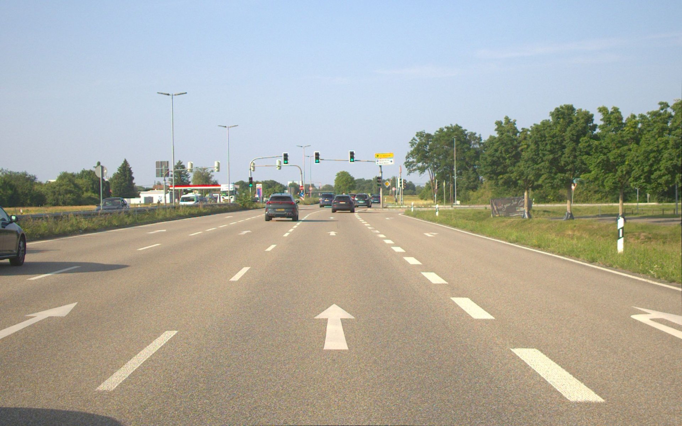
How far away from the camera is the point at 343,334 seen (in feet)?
42.8

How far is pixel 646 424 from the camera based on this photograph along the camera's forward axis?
8.15m

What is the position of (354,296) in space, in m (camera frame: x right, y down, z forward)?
(0.23, 1.28, 17.85)

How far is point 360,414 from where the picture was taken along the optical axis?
836 centimetres

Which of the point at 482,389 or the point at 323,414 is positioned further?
the point at 482,389

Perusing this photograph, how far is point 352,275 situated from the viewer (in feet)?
73.1

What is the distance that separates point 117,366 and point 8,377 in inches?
39.4

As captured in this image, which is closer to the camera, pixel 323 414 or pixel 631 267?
pixel 323 414

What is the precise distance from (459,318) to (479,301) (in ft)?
7.14

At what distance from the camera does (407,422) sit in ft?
26.5

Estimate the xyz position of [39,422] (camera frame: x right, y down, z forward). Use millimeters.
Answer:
(-1959, 1393, 7969)

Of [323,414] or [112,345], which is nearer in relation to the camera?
[323,414]

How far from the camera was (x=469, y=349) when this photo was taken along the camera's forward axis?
1184cm

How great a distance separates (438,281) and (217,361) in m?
10.4

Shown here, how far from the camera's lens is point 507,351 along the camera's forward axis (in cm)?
1180

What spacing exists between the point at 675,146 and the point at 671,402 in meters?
66.5

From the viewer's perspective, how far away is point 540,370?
415 inches

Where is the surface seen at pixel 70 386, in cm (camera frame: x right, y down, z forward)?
(-209, 137, 946)

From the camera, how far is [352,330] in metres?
13.4

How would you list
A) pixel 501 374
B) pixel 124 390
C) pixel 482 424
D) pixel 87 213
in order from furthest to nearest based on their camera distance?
pixel 87 213 > pixel 501 374 > pixel 124 390 > pixel 482 424

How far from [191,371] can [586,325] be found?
564 cm

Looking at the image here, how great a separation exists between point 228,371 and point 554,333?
14.6 ft

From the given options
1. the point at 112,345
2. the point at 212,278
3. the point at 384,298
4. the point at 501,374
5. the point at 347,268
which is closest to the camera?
the point at 501,374
